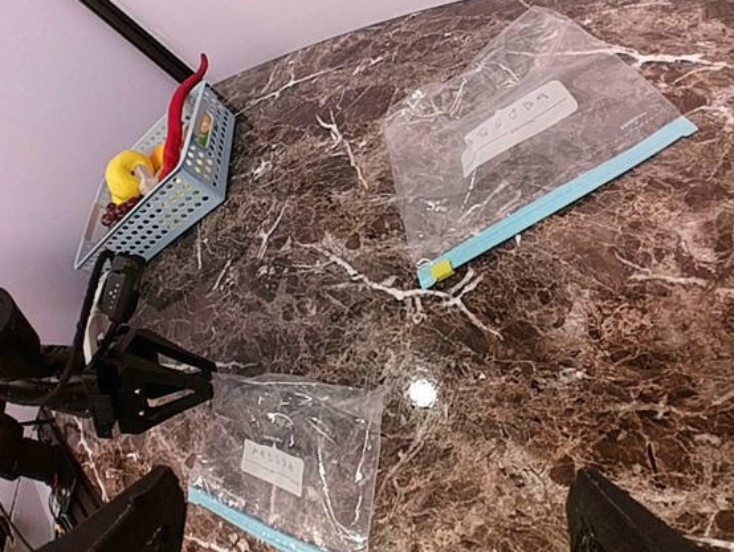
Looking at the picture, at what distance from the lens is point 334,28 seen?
24.42 inches

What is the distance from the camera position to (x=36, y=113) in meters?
0.651

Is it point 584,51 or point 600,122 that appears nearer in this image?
point 600,122

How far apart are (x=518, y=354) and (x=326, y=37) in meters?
0.594

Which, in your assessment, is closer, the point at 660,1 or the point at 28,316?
the point at 660,1

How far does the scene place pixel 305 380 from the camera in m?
0.350

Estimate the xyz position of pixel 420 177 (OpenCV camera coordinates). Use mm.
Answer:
(44, -81, 366)

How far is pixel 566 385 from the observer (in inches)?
9.33

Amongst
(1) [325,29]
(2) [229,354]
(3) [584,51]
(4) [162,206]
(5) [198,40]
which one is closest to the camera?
(3) [584,51]

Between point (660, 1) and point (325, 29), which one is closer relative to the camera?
point (660, 1)

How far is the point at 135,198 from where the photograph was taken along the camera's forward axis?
609mm

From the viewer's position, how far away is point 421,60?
1.487ft

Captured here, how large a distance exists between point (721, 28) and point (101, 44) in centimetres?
98.3

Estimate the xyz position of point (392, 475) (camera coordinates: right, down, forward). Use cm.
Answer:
(1.6, 12.8, 27.3)

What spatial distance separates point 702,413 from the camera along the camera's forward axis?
18.4 cm

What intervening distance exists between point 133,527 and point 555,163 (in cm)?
31.8

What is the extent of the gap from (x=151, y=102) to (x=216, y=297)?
0.598 meters

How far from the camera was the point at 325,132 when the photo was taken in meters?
0.492

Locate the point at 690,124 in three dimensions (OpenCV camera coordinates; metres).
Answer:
(0.224, -0.105, 0.247)

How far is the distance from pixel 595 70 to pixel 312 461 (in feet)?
1.211

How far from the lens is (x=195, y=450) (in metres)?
0.389

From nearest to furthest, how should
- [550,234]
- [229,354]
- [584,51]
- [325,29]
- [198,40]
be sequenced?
[550,234]
[584,51]
[229,354]
[325,29]
[198,40]

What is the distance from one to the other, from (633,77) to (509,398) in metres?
0.256
